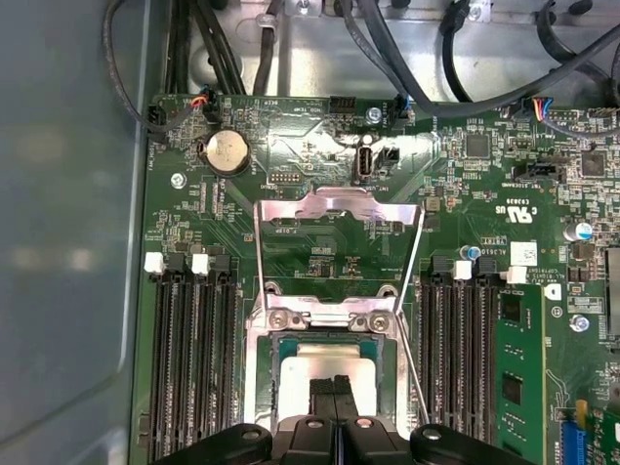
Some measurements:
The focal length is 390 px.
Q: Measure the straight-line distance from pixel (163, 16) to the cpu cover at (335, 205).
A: 15.3 centimeters
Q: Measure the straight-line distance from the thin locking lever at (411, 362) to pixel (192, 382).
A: 10.2 centimeters
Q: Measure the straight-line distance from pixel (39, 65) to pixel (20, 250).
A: 5.5 centimeters
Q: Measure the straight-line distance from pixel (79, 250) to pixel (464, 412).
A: 17.6 centimeters
